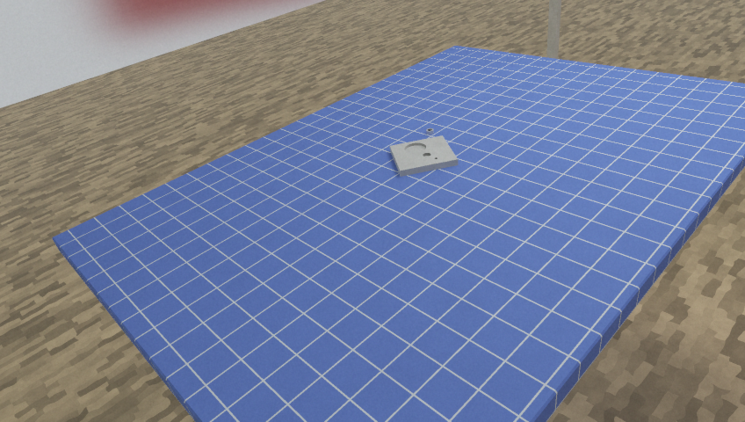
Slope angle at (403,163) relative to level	0°
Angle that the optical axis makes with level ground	33°
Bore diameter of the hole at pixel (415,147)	4 cm
